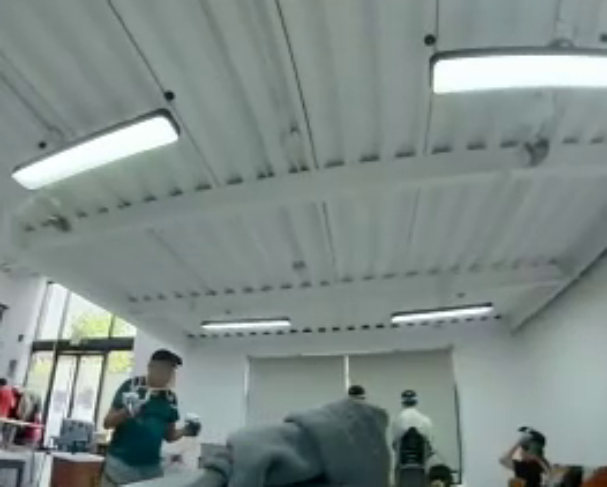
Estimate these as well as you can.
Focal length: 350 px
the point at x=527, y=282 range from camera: 3.88 metres.
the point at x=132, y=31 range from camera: 1.50 metres.
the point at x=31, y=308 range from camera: 4.99 metres.
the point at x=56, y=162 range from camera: 1.74 metres.
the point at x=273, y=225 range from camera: 3.09 metres.
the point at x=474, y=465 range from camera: 4.48 metres.
